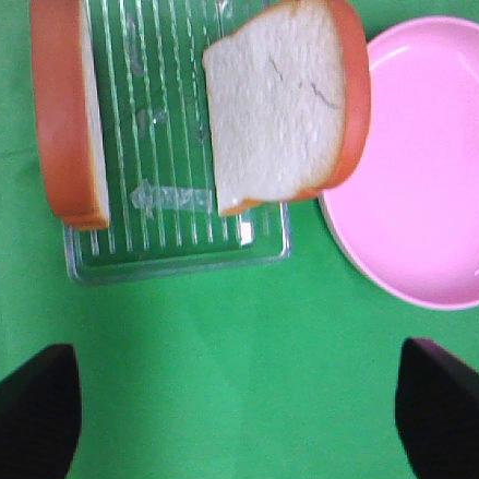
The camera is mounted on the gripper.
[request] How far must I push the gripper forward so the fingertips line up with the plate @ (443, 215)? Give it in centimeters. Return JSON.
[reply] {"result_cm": 29.8}
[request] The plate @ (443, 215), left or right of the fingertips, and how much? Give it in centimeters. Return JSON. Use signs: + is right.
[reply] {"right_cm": 16.6}
